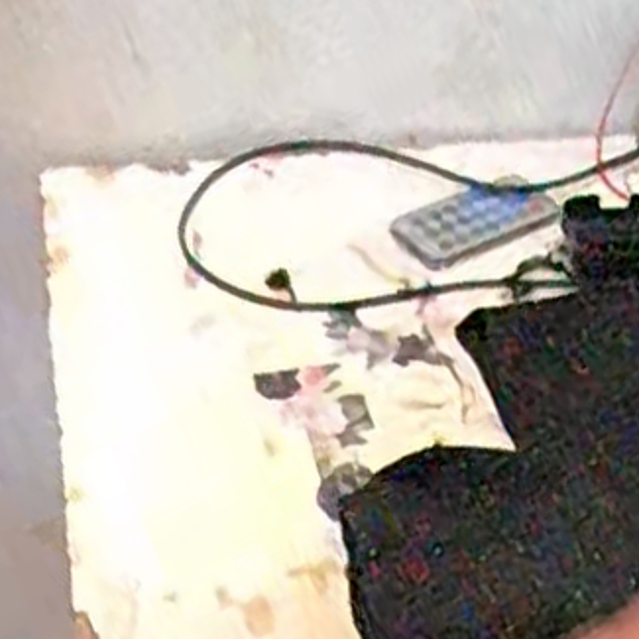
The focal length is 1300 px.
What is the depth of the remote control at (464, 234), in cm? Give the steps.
Edge pixels: (407, 252), (548, 194)
True size parallel to the image plane ~ 7.5 cm
Size in the image = sqrt((548 - 407)**2 + (252 - 194)**2) = 152 px
Distance = focal length * true size / size in the image = 1300 * 7.5 / 152 = 64.1 cm
